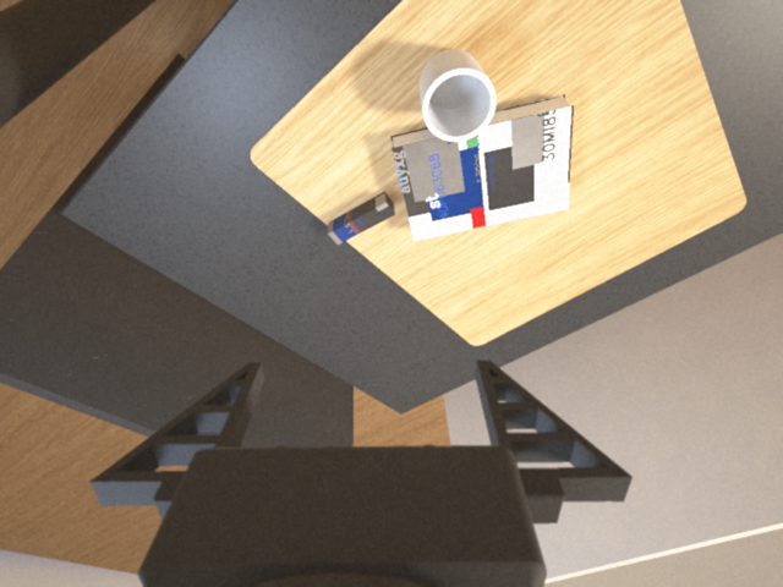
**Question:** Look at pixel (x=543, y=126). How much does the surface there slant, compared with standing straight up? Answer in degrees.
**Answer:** 90°

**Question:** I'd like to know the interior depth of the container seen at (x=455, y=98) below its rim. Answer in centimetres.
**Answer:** 5 centimeters

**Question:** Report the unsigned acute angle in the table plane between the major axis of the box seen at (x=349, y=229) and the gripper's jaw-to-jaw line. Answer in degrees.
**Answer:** 30°

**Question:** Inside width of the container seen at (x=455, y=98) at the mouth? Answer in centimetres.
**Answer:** 5 centimeters

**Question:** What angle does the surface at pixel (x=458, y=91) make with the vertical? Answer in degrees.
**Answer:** 90°

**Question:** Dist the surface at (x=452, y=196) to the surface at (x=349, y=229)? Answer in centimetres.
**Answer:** 12 centimeters

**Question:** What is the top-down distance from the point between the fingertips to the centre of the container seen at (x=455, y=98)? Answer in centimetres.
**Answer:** 8 centimeters

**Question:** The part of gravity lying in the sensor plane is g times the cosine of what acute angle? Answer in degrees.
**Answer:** 45°

